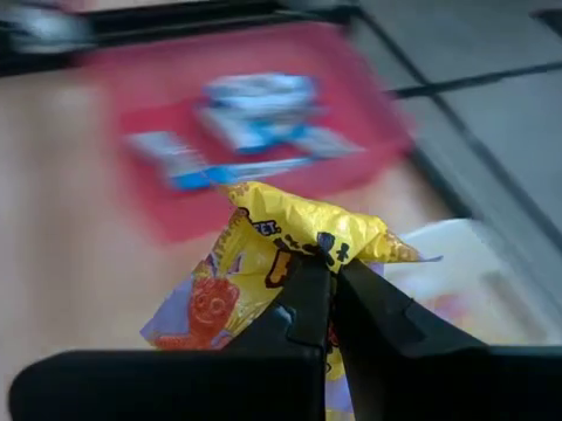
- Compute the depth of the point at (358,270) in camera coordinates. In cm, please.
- 9.0cm
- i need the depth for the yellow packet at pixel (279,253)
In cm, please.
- 10.6cm
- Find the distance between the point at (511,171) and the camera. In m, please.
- 1.623m
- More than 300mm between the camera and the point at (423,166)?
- yes
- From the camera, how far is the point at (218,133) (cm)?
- 40.1cm
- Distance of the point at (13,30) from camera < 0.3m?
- no
